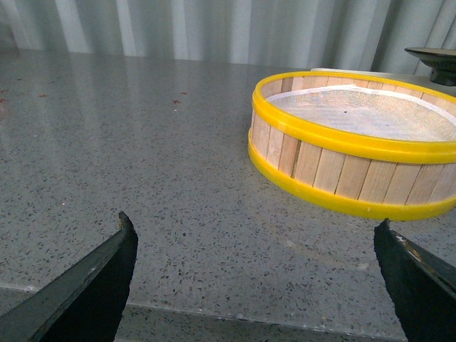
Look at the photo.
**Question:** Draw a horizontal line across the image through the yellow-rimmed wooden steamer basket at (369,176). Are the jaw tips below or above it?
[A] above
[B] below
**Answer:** B

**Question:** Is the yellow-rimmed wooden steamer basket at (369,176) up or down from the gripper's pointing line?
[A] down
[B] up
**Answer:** A

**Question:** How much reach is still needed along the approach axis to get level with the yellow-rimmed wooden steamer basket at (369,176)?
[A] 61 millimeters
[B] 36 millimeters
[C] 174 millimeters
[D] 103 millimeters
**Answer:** D

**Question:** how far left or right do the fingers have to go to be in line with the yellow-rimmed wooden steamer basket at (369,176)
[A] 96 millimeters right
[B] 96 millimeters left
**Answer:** A

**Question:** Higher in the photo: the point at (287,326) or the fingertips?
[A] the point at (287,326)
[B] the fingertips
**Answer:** B

